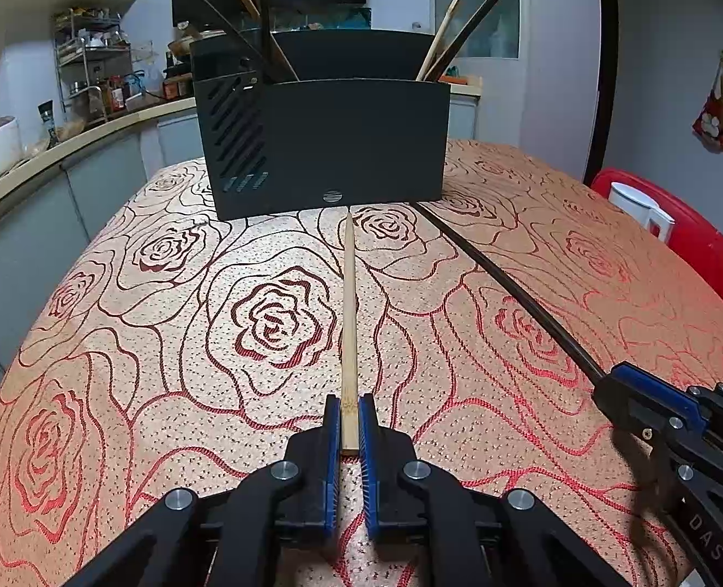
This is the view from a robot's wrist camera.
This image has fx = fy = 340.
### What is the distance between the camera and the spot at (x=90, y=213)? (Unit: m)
0.659 m

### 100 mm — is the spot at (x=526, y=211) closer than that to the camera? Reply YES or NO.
NO

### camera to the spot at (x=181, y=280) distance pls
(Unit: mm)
204 mm

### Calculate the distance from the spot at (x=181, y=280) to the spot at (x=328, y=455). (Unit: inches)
6.8 in

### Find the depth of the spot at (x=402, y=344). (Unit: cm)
16.0 cm

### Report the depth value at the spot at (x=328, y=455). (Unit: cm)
8.5 cm

